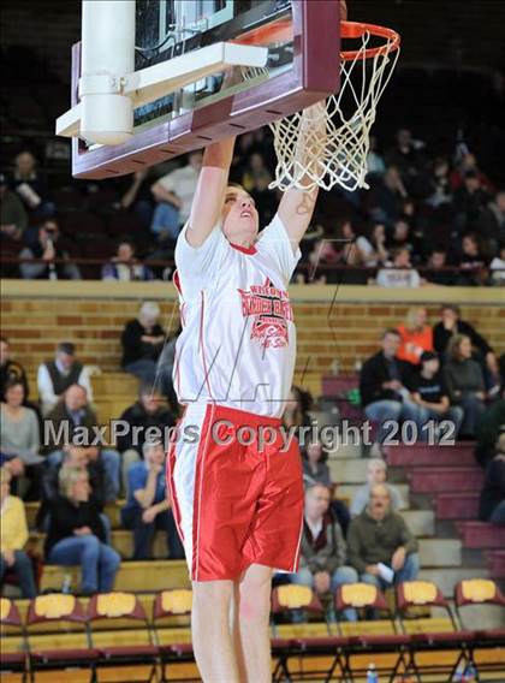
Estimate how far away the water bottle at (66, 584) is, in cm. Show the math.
Edges: (67, 572), (66, 594)
Real span: about 17.0 cm
Span in the image = sqrt((67 - 66)^2 + (594 - 572)^2) = 22 px
Focal length: about 1390 px
Distance = focal length * real span / span in the image = 1390 * 17.0 / 22 = 1074.1 cm
